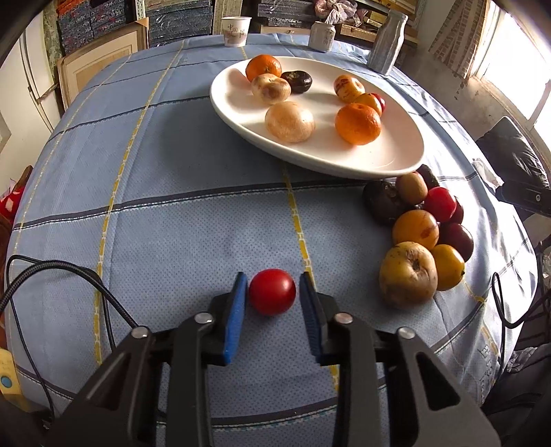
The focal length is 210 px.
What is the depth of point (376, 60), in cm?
38.4
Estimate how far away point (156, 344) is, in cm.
6.4
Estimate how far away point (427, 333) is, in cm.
12.0
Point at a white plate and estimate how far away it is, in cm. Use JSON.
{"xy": [395, 154], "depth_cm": 20.1}
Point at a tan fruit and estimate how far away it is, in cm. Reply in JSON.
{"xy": [408, 280], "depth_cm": 10.9}
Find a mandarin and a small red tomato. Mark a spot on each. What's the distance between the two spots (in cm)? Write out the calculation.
Mandarin: pixel (356, 121), depth ≈ 17.0 cm
Small red tomato: pixel (272, 291), depth ≈ 10.9 cm
Gap across the image ≈ 15.5 cm
Depth gap = 17.0 − 10.9 = 6.1 cm
Total distance = √(gap across the image² + depth gap²) = √(15.5² + 6.1²) = 16.7 cm
